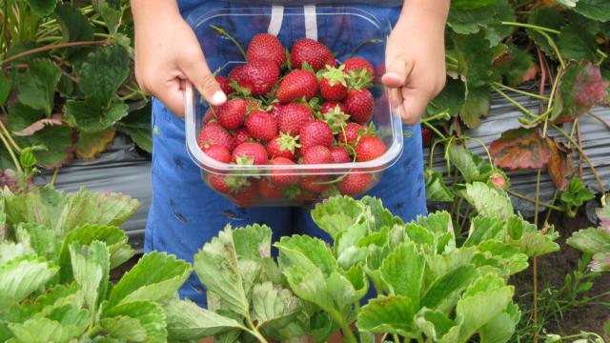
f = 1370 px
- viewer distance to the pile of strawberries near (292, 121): 114.3 cm
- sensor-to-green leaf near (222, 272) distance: 88.8 cm
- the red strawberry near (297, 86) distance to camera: 116.2 cm
